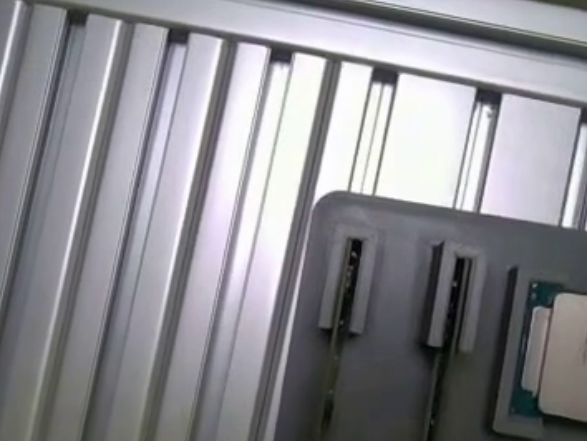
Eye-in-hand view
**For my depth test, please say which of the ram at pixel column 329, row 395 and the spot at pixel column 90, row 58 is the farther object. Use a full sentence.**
Given the ram at pixel column 329, row 395 and the spot at pixel column 90, row 58, the farther one from the lens is the spot at pixel column 90, row 58.

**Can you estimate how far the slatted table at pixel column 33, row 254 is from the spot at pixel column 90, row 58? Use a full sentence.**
The real-world distance between the spot at pixel column 90, row 58 and the slatted table at pixel column 33, row 254 is approximately 7.8 cm.

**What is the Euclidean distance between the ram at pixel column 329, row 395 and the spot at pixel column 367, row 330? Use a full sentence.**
The real-world distance between the ram at pixel column 329, row 395 and the spot at pixel column 367, row 330 is approximately 2.6 cm.

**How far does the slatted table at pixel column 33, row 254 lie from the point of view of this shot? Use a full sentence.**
The distance between the lens and the slatted table at pixel column 33, row 254 is 25.1 cm.

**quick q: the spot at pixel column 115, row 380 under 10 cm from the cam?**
No.

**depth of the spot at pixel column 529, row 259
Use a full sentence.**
In this image, the depth of the spot at pixel column 529, row 259 is roughly 22.8 cm.

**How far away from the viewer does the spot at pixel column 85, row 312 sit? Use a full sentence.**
From where the picture was taken, the spot at pixel column 85, row 312 is about 24.6 cm away.

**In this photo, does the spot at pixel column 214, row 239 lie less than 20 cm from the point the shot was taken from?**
No.

